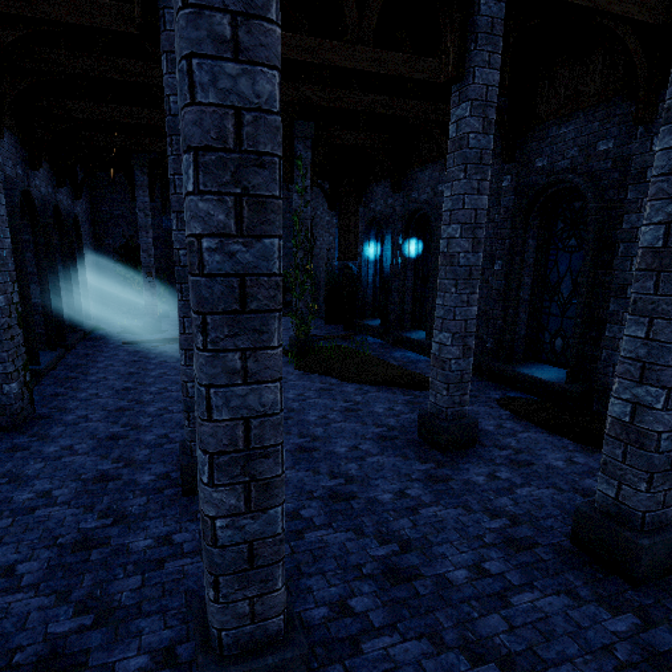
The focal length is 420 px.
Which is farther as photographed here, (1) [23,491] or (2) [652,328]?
(1) [23,491]

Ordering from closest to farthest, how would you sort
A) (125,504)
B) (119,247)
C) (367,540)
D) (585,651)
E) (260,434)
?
1. (260,434)
2. (585,651)
3. (367,540)
4. (125,504)
5. (119,247)

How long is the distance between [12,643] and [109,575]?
2.86ft

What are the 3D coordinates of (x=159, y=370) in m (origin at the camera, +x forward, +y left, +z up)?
(11.60, 4.99, -0.98)

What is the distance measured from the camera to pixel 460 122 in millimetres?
6319

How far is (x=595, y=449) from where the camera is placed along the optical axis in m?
7.22

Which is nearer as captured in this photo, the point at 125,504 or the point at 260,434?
the point at 260,434

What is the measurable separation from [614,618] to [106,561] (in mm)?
4822

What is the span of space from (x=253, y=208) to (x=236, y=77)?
23.9 inches

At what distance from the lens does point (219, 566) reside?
2516 mm

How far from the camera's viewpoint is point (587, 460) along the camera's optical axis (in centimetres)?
682

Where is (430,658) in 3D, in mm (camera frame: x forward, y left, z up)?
(3264, -729, -2538)

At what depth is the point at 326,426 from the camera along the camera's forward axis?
7911mm

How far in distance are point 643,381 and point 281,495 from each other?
3546 millimetres

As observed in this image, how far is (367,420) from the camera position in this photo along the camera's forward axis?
8237mm

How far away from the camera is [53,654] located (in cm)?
310

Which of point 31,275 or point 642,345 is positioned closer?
point 642,345

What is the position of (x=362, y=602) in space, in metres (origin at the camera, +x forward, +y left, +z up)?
(3.78, -0.23, -2.44)

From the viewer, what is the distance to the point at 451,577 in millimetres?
4150

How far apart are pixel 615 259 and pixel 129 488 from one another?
29.5 ft

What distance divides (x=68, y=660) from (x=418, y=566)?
10.4 ft

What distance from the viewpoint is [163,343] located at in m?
15.3

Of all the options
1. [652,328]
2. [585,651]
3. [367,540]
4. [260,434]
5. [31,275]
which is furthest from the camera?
[31,275]
